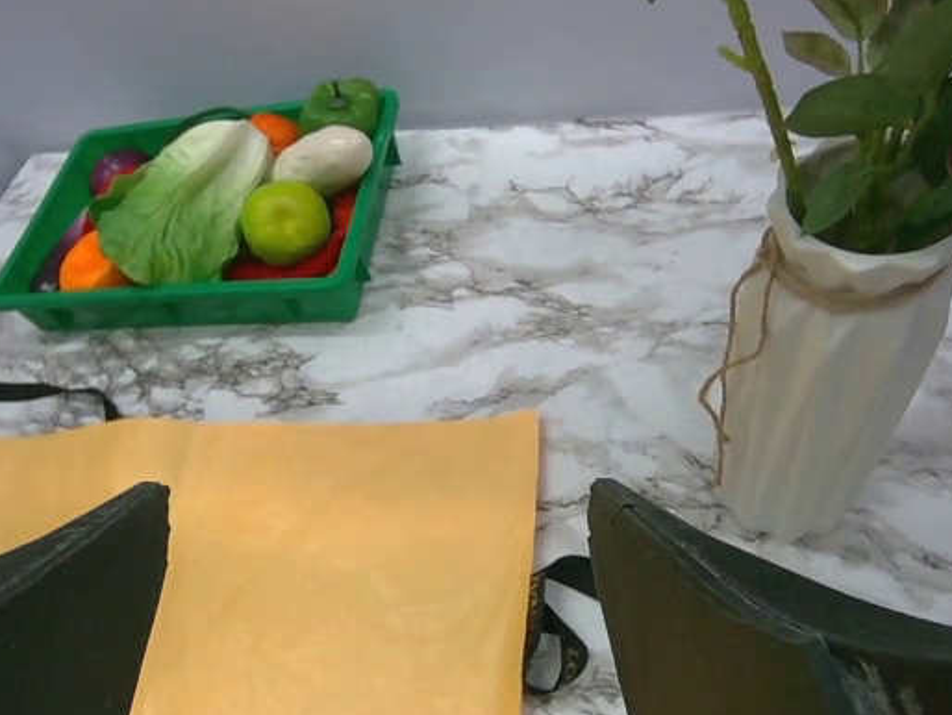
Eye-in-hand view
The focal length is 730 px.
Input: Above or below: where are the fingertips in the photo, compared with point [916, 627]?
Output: above
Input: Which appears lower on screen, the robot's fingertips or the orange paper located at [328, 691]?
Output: the orange paper located at [328, 691]
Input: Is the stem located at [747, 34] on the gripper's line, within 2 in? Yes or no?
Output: no
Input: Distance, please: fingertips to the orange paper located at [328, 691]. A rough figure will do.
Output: approx. 35 cm
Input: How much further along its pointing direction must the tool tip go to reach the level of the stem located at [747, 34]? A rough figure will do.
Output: approx. 15 cm
